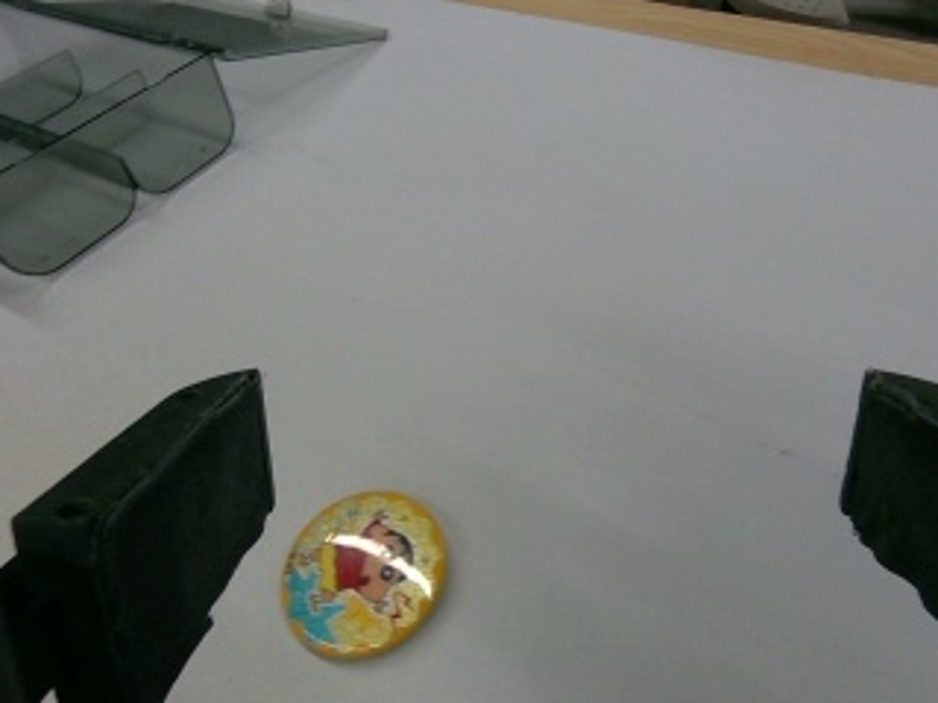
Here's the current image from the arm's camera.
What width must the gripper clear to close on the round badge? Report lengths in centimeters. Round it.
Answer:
It measures about 4 centimetres.
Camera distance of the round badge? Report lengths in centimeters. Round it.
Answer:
Approximately 17 centimetres.
